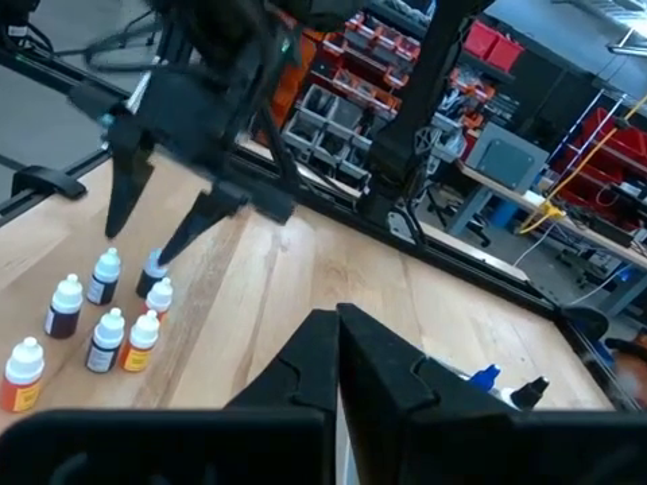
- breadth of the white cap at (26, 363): 1.8 centimetres
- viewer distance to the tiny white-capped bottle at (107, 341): 27.3 centimetres
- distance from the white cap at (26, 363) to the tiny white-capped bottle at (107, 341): 5.1 centimetres
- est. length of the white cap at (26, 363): 2.5 centimetres
